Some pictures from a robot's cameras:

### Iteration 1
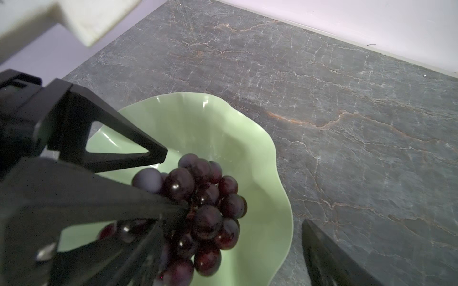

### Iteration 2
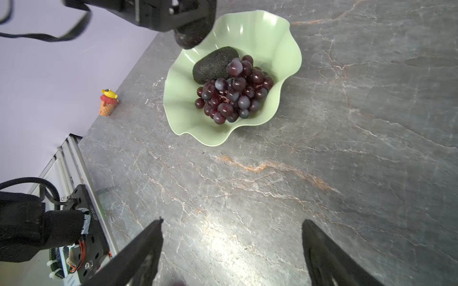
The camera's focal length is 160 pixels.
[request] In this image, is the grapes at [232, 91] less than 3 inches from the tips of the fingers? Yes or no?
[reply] No
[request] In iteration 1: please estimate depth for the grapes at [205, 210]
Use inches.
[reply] Roughly 4.0 inches
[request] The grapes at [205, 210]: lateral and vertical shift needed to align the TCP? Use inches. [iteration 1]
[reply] Left by 0.6 inches; up by 0.1 inches
